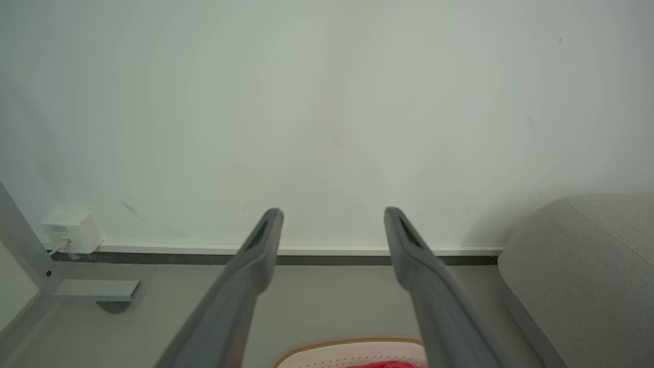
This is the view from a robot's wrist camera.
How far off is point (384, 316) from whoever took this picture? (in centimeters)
Roughly 59.2 centimeters

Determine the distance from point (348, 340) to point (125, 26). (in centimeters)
Roughly 62.9 centimeters

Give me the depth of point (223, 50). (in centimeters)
Roughly 41.8 centimeters

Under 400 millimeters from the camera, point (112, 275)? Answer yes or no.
No

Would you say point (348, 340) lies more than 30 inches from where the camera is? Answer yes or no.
No

